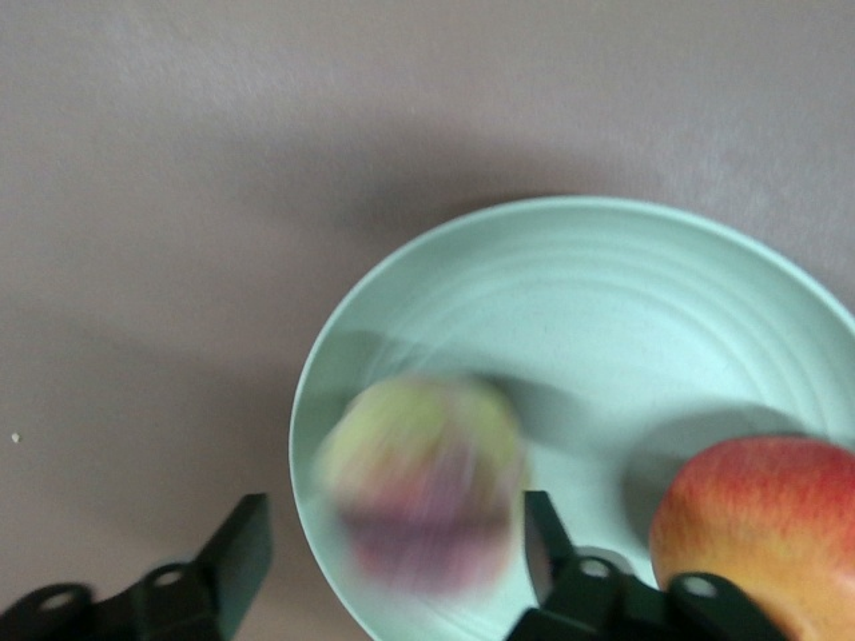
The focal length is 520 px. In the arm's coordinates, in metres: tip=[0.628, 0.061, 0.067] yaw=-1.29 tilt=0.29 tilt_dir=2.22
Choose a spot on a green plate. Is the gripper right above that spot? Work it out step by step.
Green plate: at (645, 334)
Spot straight below the gripper: (396, 510)
Gap right in the image: about 0.078 m
Gap up in the image: about 0.046 m
Image right, in the arm's axes = (cos(yaw), sin(yaw)) = (cos(-1.29), sin(-1.29)) = (0.277, -0.961)
Image up, in the arm's axes = (-sin(yaw), cos(yaw)) = (0.961, 0.277)
Move = gap right * image right + gap up * image up = 0.078 * (0.277, -0.961) + 0.046 * (0.961, 0.277) = (0.066, -0.062) m
New position = tip + move = (0.628, 0.061) + (0.066, -0.062) = (0.694, -0.001) m
Length of the move = sqrt(0.066^2 + (-0.062)^2) = 0.091 m
Lined up (within 0.02 m)? 0.091 >= 0.02, so no
